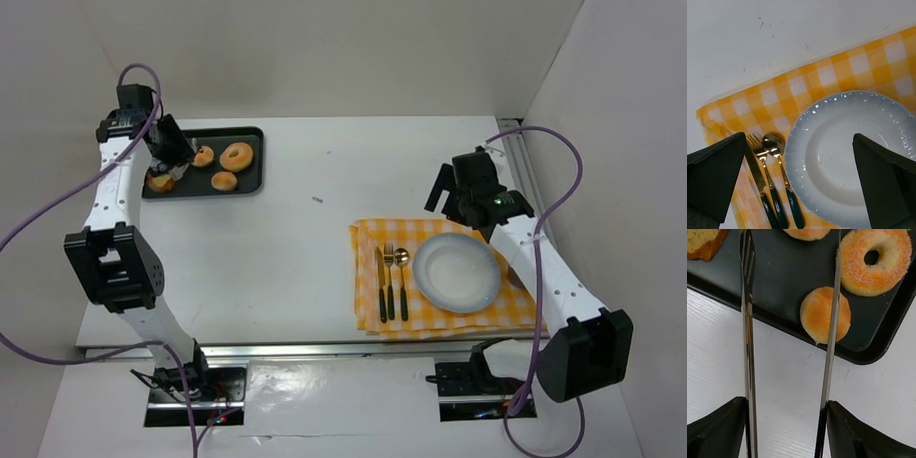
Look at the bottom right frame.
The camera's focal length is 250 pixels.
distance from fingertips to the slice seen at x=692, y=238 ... 0.216 meters
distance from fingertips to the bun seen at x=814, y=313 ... 0.162 meters
